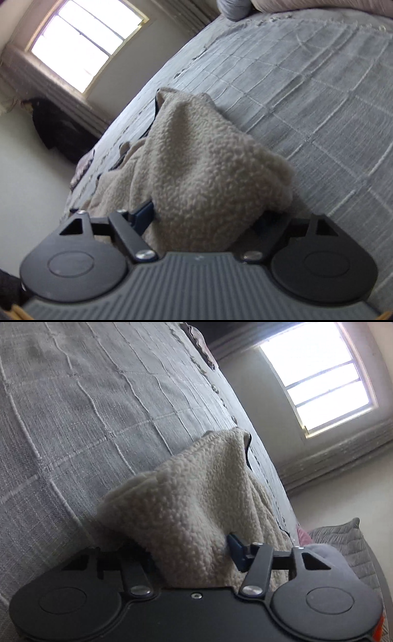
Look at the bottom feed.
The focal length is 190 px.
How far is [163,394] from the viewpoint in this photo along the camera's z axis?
0.255m

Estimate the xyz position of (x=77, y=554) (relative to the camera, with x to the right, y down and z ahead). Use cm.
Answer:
(-6.3, 3.7, 8.1)

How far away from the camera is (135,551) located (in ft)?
0.305

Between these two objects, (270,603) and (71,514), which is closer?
(270,603)

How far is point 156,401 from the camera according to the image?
23.1cm

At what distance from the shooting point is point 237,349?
5.552ft

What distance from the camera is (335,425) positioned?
75.57 inches

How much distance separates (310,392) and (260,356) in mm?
789

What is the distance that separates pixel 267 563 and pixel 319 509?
235.5 centimetres

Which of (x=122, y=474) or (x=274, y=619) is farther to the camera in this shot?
(x=122, y=474)

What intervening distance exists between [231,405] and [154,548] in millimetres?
817

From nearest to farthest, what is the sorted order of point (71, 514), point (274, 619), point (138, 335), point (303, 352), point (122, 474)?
point (274, 619) < point (71, 514) < point (122, 474) < point (138, 335) < point (303, 352)

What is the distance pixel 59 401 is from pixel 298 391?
8.436 feet

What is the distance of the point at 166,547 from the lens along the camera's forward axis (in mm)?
96

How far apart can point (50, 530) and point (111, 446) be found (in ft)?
0.277

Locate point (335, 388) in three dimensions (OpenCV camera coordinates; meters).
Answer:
(1.810, -1.245, 1.788)

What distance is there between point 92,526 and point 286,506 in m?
1.279

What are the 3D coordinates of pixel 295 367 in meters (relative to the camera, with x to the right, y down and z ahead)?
(1.230, -1.429, 1.826)

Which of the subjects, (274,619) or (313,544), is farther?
(313,544)

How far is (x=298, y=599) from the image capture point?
0.049 m

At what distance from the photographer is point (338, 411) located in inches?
74.91

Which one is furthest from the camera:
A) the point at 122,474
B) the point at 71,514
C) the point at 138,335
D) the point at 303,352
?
the point at 303,352

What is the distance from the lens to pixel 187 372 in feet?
1.458
